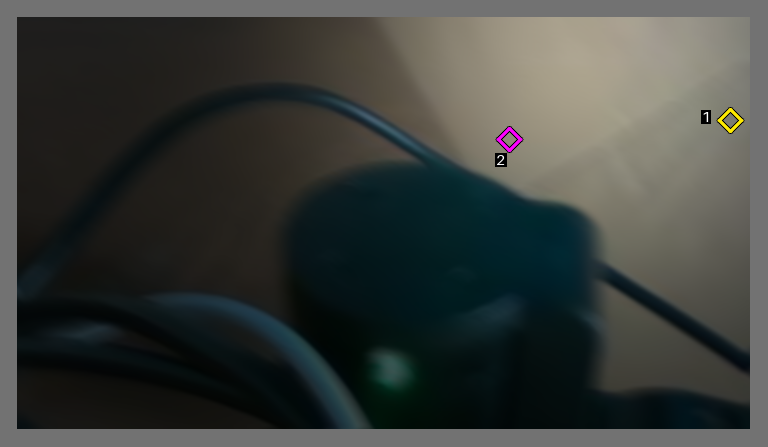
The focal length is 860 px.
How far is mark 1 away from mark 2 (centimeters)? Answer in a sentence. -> I'd say 22.7 cm.
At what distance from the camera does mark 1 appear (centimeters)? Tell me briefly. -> 84.0 cm, roughly.
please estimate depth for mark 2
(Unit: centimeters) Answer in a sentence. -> The depth is 93.5 cm.
